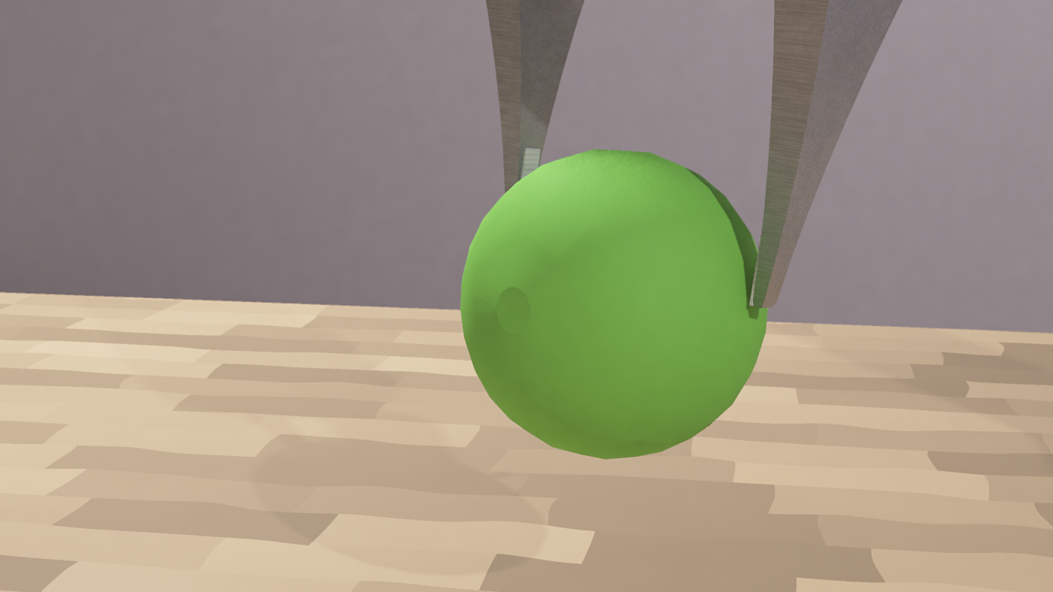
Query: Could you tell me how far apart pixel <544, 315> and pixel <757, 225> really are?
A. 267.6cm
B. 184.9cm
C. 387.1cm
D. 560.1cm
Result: A. 267.6cm
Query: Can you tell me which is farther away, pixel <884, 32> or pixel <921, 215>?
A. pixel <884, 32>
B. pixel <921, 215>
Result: B. pixel <921, 215>
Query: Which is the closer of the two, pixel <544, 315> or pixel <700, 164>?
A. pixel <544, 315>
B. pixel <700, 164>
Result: A. pixel <544, 315>
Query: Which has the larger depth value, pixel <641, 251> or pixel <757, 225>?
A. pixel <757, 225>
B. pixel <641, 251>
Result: A. pixel <757, 225>
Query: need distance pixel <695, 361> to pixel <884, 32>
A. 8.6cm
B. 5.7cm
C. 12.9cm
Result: A. 8.6cm
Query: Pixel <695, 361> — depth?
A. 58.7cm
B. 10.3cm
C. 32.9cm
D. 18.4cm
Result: C. 32.9cm
